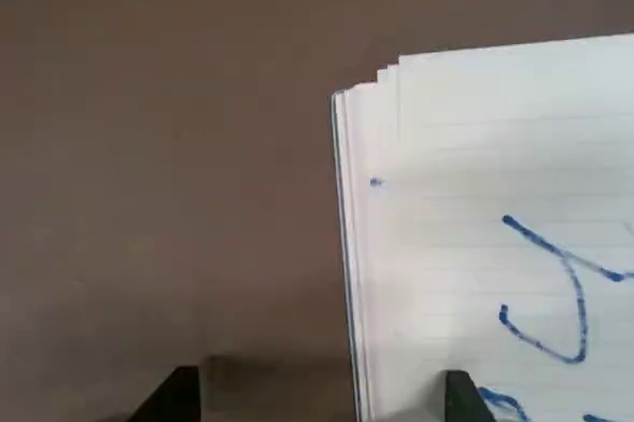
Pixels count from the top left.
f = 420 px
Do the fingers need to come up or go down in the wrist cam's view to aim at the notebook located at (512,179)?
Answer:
Up.
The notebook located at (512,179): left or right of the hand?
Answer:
Right.
